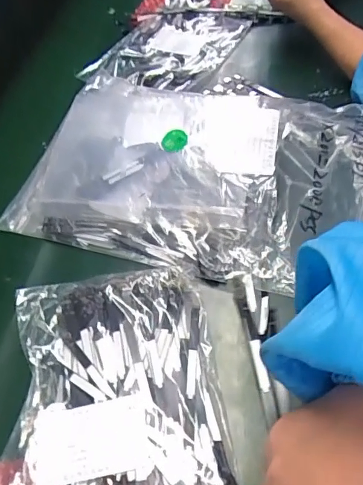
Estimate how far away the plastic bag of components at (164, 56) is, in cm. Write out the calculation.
Edges: (77, 77), (251, 24)
True size ≈ 24.9 cm
Apparent size = √((251 − 77)² + (77 − 24)²) = 182 px
Focal length ≈ 450 px
Depth = focal length × true size / apparent size = 450 × 24.9 / 182 = 61.6 cm
